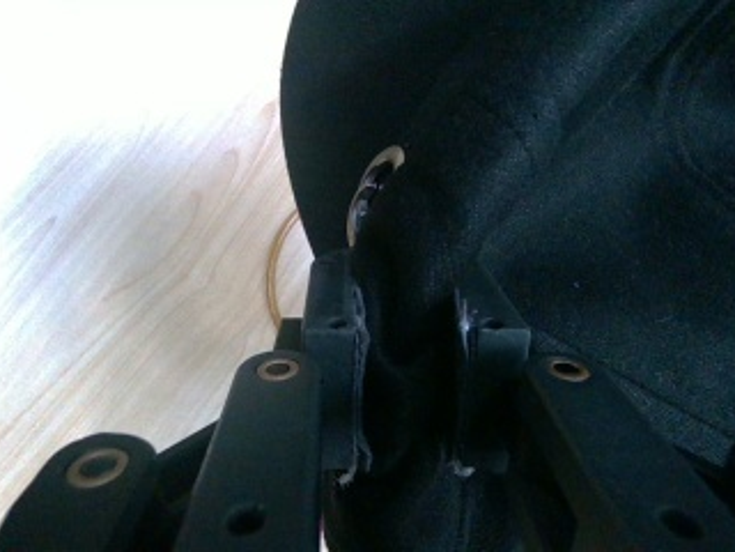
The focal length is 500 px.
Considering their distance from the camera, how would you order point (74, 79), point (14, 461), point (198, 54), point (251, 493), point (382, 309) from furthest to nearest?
1. point (198, 54)
2. point (74, 79)
3. point (14, 461)
4. point (382, 309)
5. point (251, 493)

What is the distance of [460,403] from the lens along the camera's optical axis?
82mm

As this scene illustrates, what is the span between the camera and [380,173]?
0.111 m

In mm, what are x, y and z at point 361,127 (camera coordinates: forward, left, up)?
(161, 2, 48)

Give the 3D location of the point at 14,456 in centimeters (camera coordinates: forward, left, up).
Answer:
(30.7, 22.5, -11.5)

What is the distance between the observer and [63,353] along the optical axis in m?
0.320

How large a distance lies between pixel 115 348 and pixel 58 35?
216mm

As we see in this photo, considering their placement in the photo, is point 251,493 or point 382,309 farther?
point 382,309

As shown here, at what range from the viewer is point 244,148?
1.225ft

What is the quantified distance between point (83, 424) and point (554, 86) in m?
0.345

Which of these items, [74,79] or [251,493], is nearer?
[251,493]

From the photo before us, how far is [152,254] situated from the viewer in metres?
0.345

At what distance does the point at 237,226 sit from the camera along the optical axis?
36.8 cm

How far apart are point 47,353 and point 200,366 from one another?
0.099 metres

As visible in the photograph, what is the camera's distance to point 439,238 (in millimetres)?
93

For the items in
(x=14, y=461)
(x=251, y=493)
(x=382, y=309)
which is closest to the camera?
(x=251, y=493)

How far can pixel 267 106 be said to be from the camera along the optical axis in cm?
38.2

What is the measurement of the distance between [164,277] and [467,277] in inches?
11.74

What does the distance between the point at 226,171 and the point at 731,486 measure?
1.166 feet

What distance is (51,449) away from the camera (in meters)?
0.315

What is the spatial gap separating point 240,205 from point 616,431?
0.339 m

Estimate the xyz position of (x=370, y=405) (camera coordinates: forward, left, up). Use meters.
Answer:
(0.089, -0.001, -0.023)

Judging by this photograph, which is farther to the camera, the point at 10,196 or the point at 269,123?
the point at 269,123
